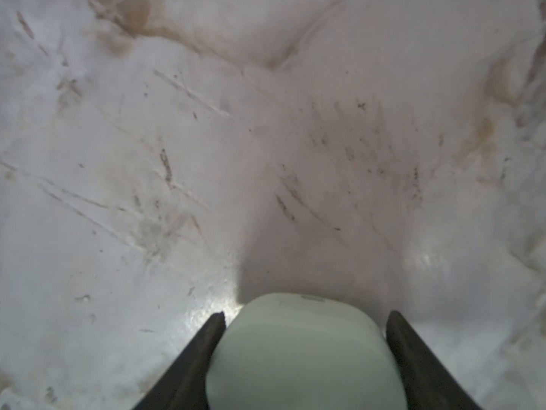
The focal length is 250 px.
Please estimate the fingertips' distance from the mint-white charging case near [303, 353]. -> approx 2.5 cm
